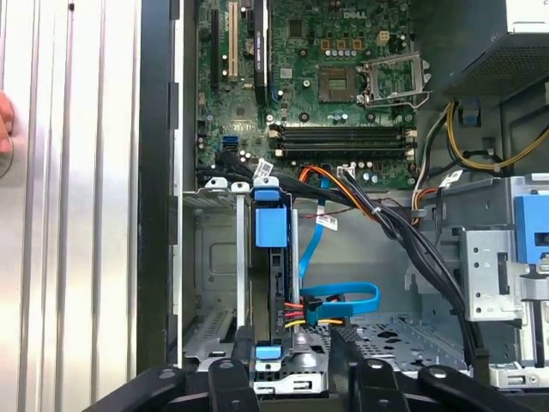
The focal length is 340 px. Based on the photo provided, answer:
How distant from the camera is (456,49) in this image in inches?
12.18

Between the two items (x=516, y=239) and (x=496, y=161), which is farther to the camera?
(x=496, y=161)

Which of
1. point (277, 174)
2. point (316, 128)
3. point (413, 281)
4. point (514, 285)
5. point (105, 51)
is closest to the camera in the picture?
point (514, 285)

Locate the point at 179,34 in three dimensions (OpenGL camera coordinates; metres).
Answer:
(-0.063, 0.120, -0.229)

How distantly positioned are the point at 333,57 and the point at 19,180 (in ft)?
1.272

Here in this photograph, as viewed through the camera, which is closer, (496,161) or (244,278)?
(244,278)

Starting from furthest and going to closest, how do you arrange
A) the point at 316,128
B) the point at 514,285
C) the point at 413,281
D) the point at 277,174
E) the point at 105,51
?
the point at 105,51 → the point at 316,128 → the point at 413,281 → the point at 277,174 → the point at 514,285

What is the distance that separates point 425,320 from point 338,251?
0.118 meters

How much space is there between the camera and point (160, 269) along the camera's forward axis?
21.3cm

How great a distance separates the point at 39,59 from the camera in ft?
1.315

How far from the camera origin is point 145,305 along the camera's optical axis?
0.692ft

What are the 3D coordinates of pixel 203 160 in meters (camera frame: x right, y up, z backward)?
(-0.076, 0.056, -0.374)

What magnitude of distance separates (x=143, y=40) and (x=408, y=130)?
0.902 ft

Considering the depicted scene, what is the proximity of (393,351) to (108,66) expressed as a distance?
43.4 cm

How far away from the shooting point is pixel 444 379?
103 mm

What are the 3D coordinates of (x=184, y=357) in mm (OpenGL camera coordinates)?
(-59, -98, -227)

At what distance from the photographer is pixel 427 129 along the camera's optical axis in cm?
39.1

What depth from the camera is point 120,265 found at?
38.4cm

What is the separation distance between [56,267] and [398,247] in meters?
0.392

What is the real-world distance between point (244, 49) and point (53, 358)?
40.7 cm

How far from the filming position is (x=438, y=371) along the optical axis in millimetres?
108

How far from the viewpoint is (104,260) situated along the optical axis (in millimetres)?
384

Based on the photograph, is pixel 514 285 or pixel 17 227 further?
pixel 17 227
